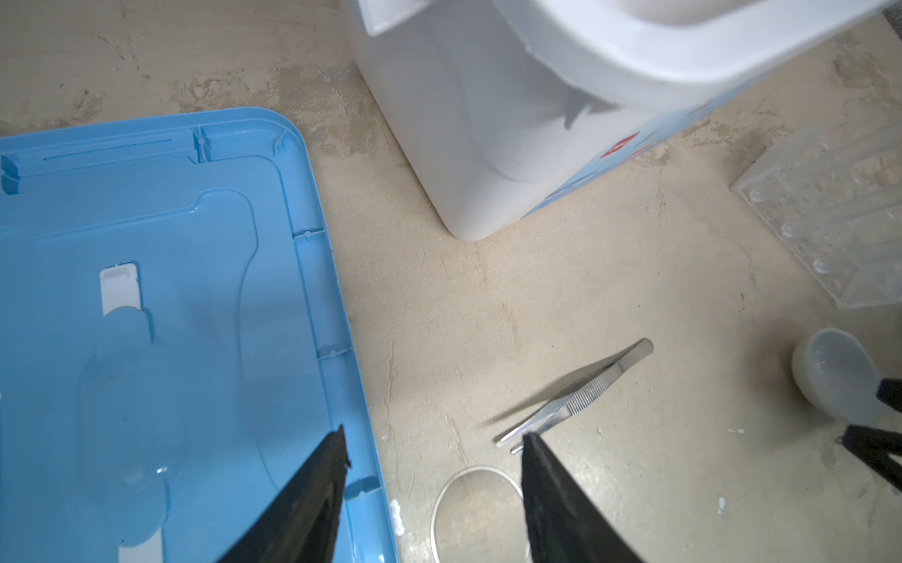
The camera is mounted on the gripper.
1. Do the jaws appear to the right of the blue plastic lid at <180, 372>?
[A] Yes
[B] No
[A]
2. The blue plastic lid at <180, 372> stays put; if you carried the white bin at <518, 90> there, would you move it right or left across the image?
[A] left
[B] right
[A]
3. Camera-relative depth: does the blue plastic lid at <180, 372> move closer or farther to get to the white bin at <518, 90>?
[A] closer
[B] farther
[A]
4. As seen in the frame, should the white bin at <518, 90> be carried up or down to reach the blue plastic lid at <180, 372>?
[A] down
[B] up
[A]
